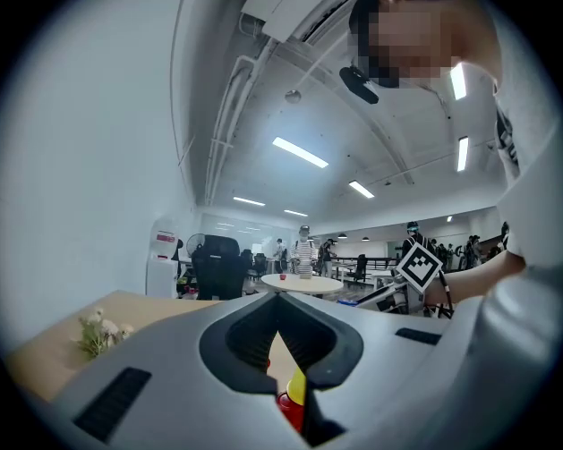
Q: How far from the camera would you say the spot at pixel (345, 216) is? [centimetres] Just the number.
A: 519.4
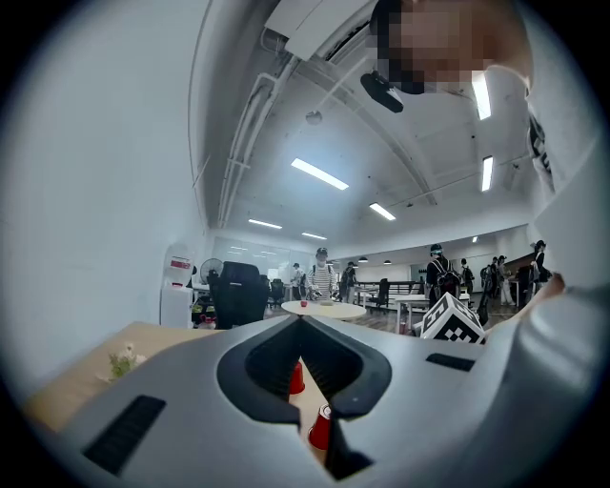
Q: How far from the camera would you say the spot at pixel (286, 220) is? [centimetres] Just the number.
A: 608.9
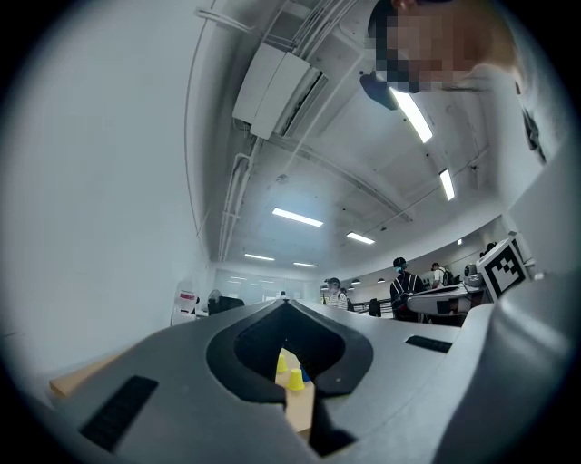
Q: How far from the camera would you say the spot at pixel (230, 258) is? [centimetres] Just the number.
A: 554.6
